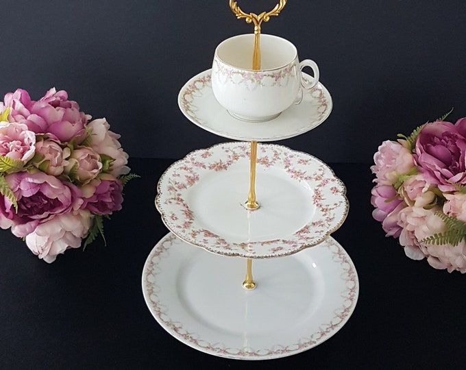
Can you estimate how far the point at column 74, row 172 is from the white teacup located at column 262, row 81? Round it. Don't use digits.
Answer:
Twelve inches.
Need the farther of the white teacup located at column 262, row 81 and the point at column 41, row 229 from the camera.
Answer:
The point at column 41, row 229.
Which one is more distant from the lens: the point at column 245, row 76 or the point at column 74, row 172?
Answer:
The point at column 74, row 172.
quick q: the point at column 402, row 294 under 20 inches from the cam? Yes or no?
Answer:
No.
